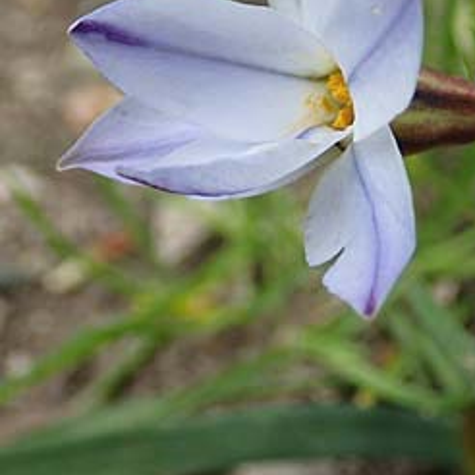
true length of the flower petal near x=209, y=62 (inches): 0.8
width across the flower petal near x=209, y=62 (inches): 0.4
